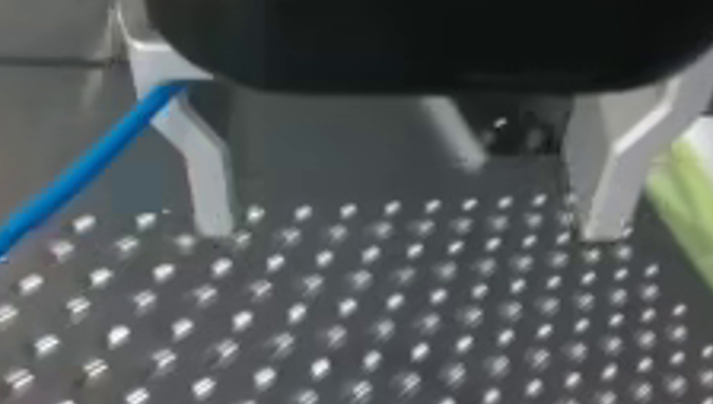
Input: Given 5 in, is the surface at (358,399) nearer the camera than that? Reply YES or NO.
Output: NO
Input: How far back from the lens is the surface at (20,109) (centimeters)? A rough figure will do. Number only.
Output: 31
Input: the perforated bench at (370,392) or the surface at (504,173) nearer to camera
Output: perforated bench at (370,392)
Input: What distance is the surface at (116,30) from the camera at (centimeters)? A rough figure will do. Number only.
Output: 36
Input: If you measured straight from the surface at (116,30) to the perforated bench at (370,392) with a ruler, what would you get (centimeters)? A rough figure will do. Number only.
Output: 16
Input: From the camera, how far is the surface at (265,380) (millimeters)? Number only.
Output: 285
